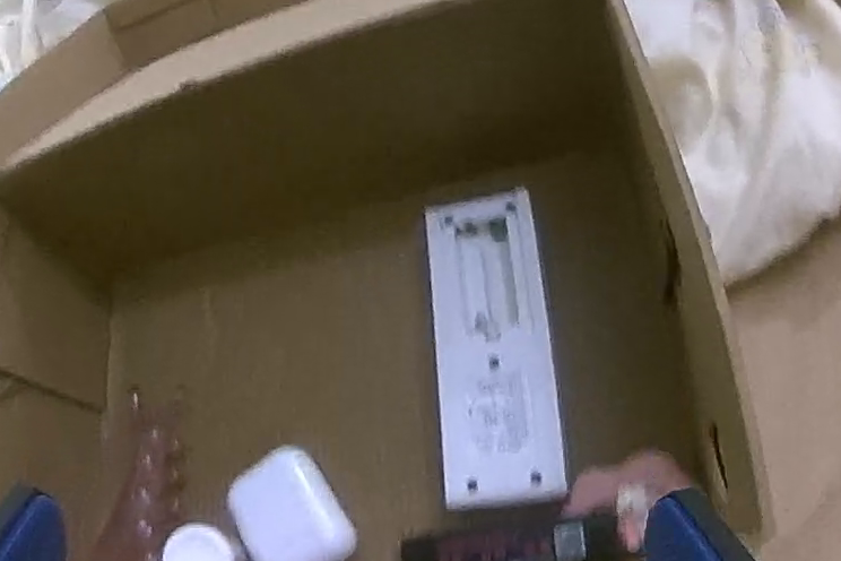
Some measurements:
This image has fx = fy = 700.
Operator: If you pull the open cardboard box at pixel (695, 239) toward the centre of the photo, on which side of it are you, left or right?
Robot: left
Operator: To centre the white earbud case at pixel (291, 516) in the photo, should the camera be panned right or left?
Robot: left
